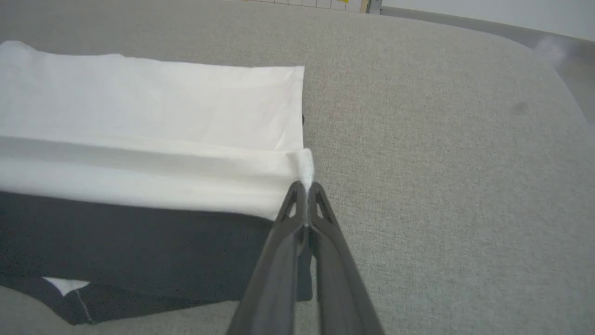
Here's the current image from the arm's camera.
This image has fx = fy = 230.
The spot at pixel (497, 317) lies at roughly 0.151 m from the camera.
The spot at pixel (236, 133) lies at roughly 0.180 m from the camera.
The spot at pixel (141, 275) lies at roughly 0.148 m from the camera.
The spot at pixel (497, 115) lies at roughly 0.227 m from the camera.
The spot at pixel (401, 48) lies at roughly 0.272 m from the camera.
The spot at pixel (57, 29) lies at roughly 0.303 m from the camera.
